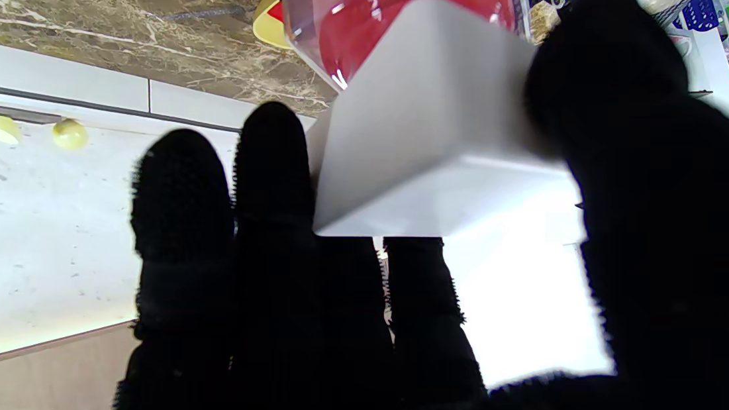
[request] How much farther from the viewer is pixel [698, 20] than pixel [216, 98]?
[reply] Around 120.9 centimeters.
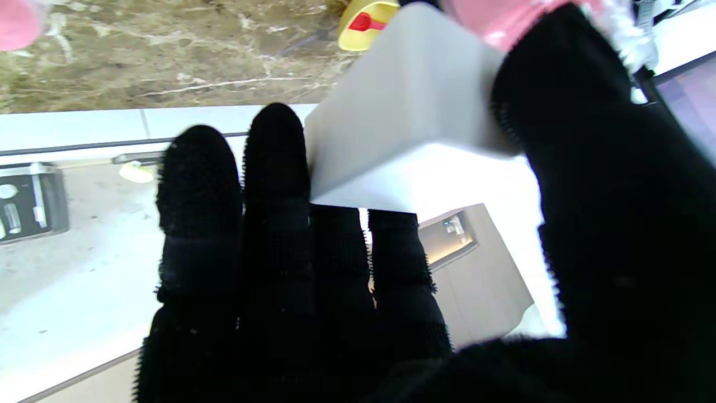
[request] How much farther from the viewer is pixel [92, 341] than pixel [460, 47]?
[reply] Around 35.0 centimeters.
